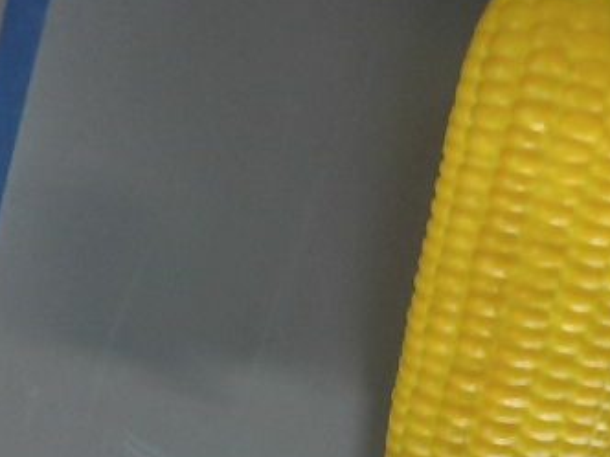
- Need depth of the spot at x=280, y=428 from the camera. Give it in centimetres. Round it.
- Around 21cm.
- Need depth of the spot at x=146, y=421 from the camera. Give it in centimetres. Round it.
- Around 21cm.
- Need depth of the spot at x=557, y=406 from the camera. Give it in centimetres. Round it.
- Around 15cm.
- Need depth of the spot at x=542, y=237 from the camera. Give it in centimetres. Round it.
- Around 15cm.
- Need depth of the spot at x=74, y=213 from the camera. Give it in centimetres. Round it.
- Around 21cm.
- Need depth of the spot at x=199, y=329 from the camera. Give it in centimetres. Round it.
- Around 21cm.
